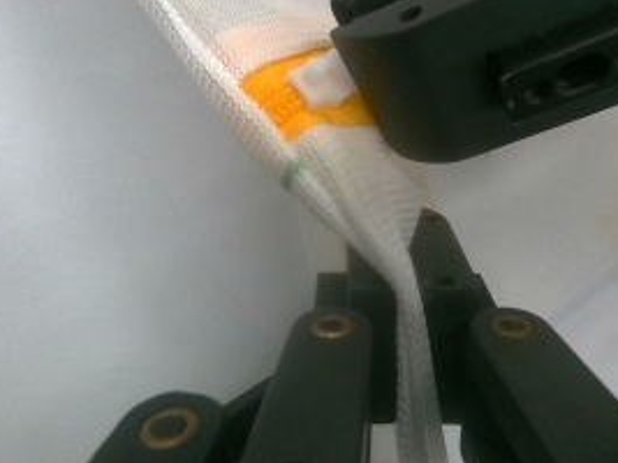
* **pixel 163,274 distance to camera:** 0.11 m
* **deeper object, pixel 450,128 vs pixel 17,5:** pixel 17,5
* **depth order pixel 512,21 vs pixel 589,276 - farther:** pixel 589,276
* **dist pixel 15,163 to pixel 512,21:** 0.10 m
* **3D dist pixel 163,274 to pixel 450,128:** 0.07 m
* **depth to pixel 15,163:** 0.11 m
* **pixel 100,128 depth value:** 0.12 m
